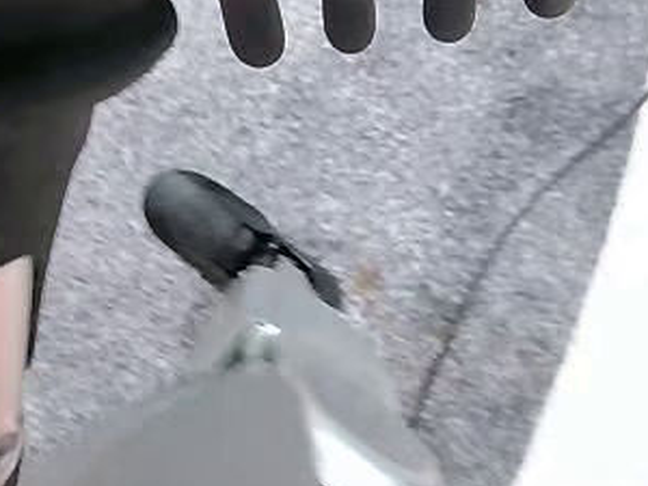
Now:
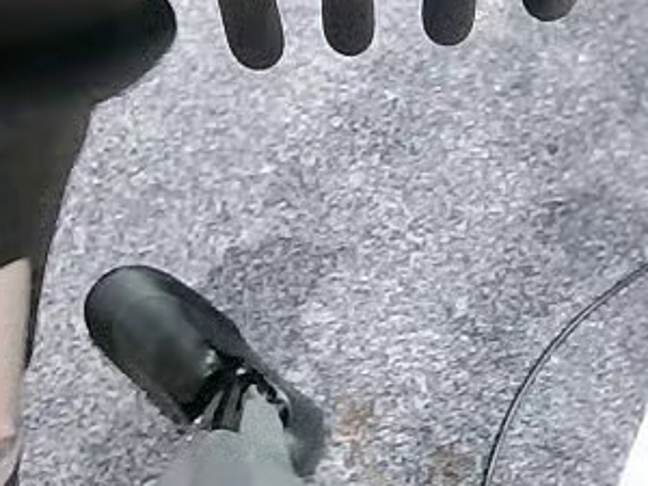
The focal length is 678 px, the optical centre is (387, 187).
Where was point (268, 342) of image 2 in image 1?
[289, 228]
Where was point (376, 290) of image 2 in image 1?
[374, 181]
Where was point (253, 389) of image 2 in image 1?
[283, 259]
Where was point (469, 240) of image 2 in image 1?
[447, 135]
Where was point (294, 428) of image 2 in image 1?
[318, 290]
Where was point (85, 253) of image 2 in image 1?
[131, 168]
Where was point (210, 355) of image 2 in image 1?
[247, 233]
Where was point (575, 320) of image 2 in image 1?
[538, 192]
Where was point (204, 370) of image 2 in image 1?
[243, 245]
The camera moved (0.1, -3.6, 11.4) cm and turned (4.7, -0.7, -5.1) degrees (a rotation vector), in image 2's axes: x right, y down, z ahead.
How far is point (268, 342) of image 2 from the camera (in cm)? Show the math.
Match in image 1: (289, 228)
Lens distortion: small
Without the rotation = (289, 228) rotated by (-4.7, 0.7, 5.1) degrees = (291, 275)
Disparity in y = 275 − 342 = -67 px
Pixels from centre = 275 − 187 = 88 px
Depth = (focal length × move down − pixels from centre × move ahead) ÷ disparity = (678 × (-3.6) − 88 × 11.4) ÷ (-67) = (-2440.8 − 1003.2) ÷ (-67) = -3444 ÷ (-67) = 51.4 cm
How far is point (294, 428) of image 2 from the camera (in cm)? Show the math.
Match in image 1: (318, 290)
Lens distortion: small
Without the rotation = (318, 290) rotated by (-4.7, 0.7, 5.1) degrees = (314, 341)
Disparity in y = 341 − 428 = -87 px
Pixels from centre = 341 − 187 = 154 px
Depth = (focal length × move down − pixels from centre × move ahead) ÷ disparity = (678 × (-3.6) − 154 × 11.4) ÷ (-87) = (-2440.8 − 1755.6) ÷ (-87) = -4196.4 ÷ (-87) = 48.2 cm
